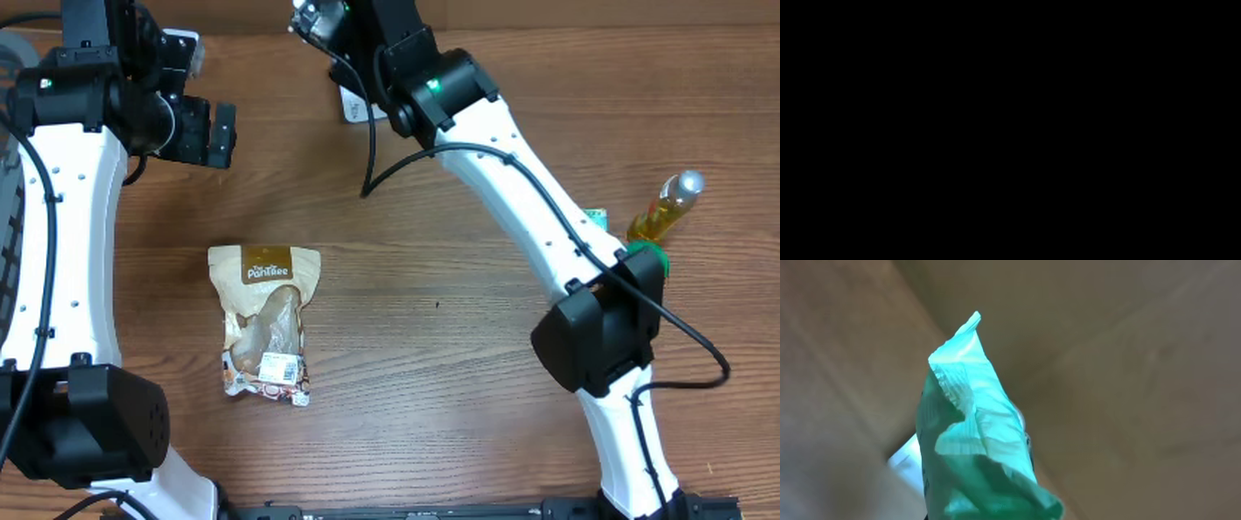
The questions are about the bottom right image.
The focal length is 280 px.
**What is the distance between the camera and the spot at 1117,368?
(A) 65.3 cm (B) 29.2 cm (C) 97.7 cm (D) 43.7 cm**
(B) 29.2 cm

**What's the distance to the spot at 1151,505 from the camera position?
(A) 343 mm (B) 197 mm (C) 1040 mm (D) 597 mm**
(A) 343 mm

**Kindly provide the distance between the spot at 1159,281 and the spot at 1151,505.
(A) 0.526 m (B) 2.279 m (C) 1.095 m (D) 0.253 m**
(D) 0.253 m

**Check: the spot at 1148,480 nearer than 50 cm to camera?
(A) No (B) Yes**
(B) Yes

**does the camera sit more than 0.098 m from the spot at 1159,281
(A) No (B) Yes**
(B) Yes

